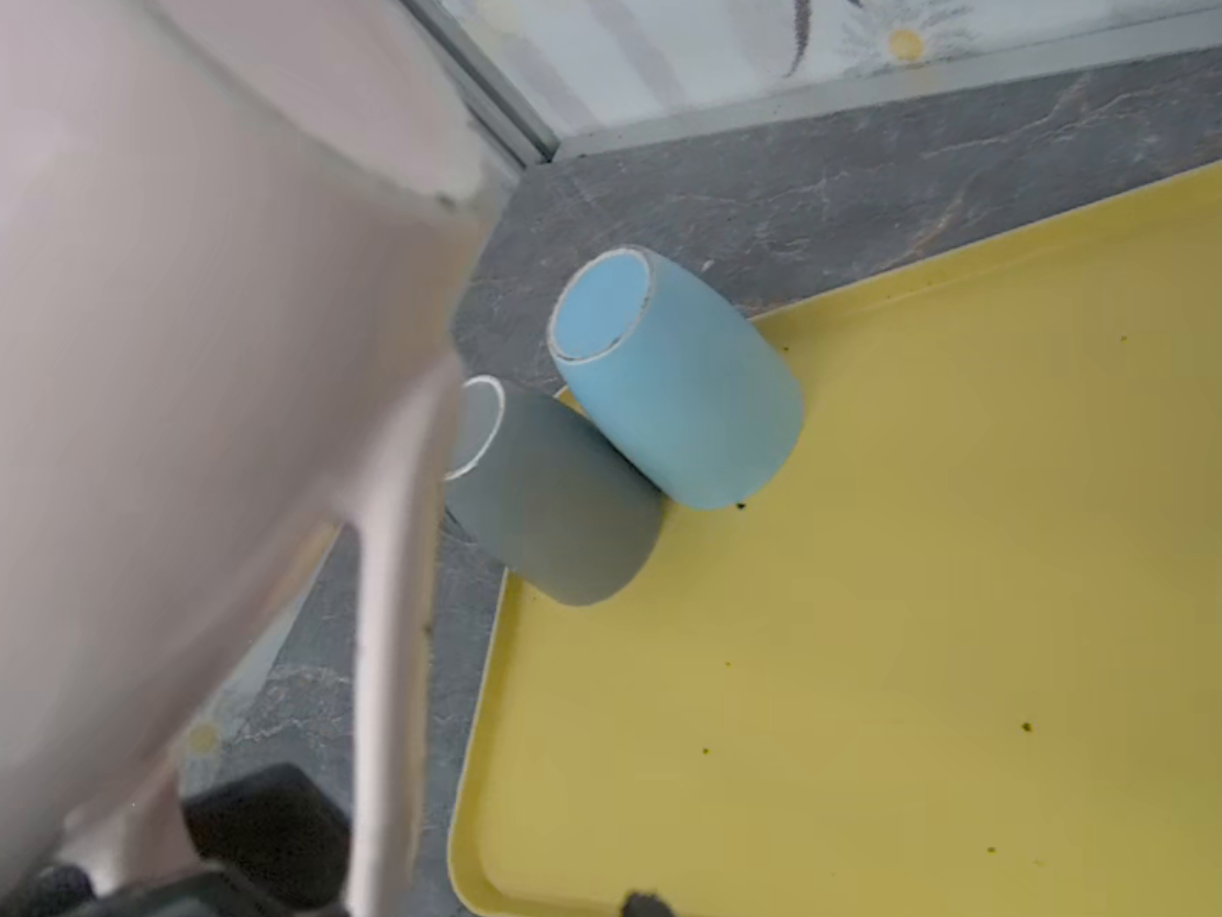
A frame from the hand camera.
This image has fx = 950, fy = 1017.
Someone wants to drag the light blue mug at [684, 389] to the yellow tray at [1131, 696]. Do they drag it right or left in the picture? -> Right
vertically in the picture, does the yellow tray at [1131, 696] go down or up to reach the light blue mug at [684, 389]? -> Up
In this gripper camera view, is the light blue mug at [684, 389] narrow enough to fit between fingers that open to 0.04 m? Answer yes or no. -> No
